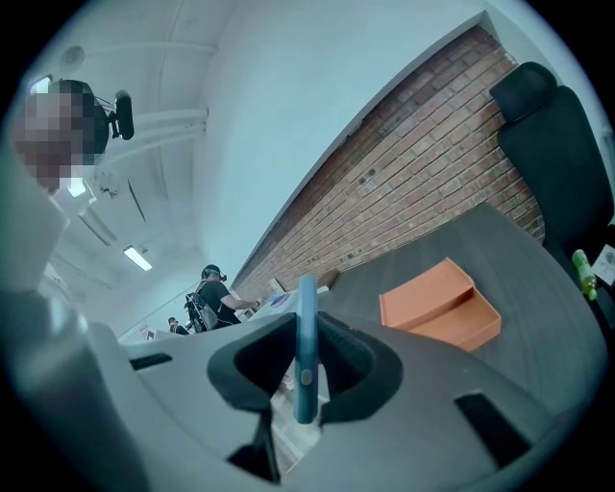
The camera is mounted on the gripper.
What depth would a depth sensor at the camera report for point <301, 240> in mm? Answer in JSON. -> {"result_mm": 1239}
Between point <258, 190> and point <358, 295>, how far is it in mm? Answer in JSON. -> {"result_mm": 1008}
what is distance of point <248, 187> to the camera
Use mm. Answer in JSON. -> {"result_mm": 1134}
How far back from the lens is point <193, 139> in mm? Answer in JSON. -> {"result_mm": 1384}
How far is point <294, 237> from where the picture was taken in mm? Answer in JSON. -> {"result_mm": 1275}
